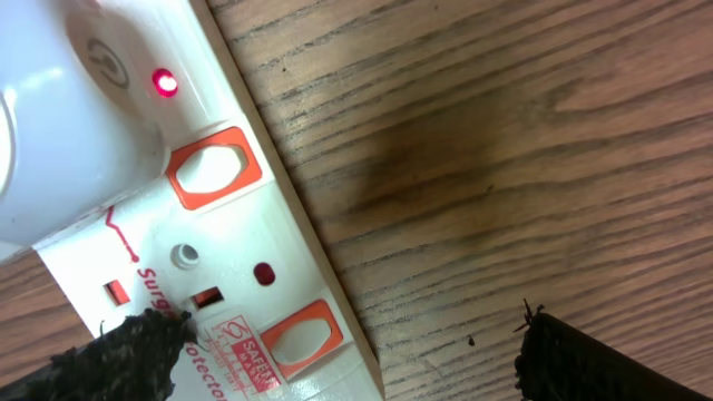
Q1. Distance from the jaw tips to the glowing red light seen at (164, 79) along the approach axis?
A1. Measured along the approach axis, the fingertips are short of the glowing red light seen at (164, 79) by 1.9 cm.

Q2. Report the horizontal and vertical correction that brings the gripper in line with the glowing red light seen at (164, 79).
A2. The lateral and vertical move bringing the gripper in line with the glowing red light seen at (164, 79) is 4.6 cm to the left and 6.1 cm up.

